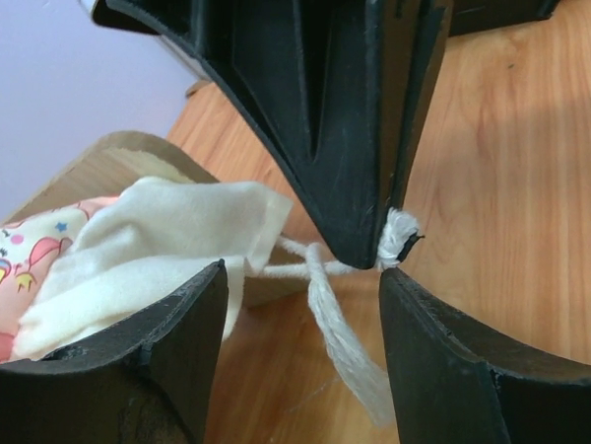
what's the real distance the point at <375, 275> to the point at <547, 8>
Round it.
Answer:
21 centimetres
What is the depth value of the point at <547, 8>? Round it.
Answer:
Estimated at 27 centimetres.
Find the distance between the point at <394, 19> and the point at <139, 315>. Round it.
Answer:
Roughly 9 centimetres in a straight line.
